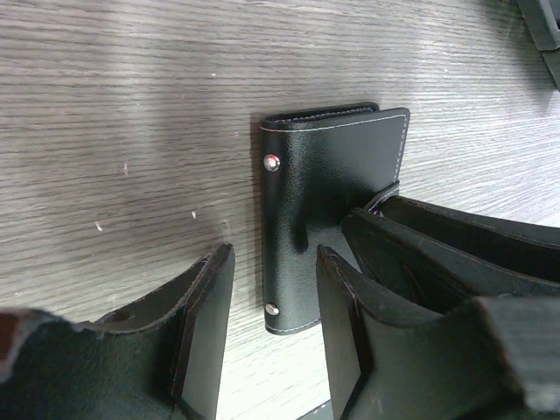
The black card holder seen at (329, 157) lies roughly 4.8 cm from the fingertips.
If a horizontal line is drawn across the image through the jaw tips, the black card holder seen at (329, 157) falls above it.
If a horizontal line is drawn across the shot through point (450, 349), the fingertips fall above it.
